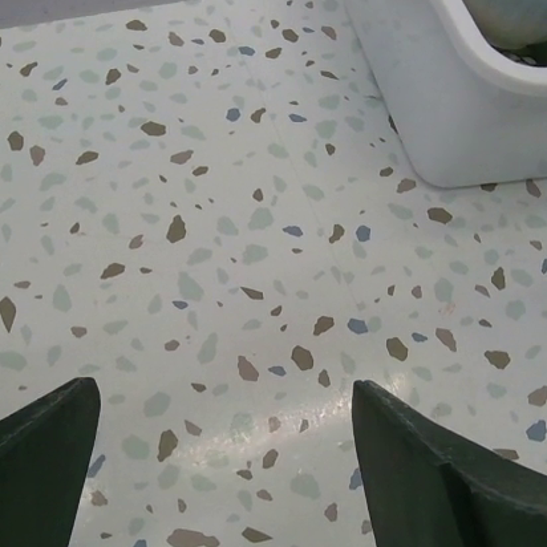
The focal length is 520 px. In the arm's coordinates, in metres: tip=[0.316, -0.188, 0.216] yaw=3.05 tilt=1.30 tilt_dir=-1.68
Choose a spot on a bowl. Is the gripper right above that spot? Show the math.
Bowl: at (514, 16)
Where the gripper would land: (215, 483)
Offset right in the picture ≈ 0.218 m
Offset up in the picture ≈ 0.328 m
Picture right, in the arm's axes = (cos(yaw), sin(yaw)) = (cos(3.05), sin(3.05)) = (-0.996, 0.091)
Picture up, in the arm's axes = (-sin(yaw), cos(yaw)) = (-0.091, -0.996)
Move = offset right * picture right + offset up * picture up = 0.218 * (-0.996, 0.091) + 0.328 * (-0.091, -0.996) = (-0.247, -0.307) m
New position = tip + move = (0.316, -0.188) + (-0.247, -0.307) = (0.069, -0.495) m
Length of the move = sqrt((-0.247)^2 + (-0.307)^2) = 0.394 m
Lined up (within 0.02 m)? 0.394 >= 0.02, so no
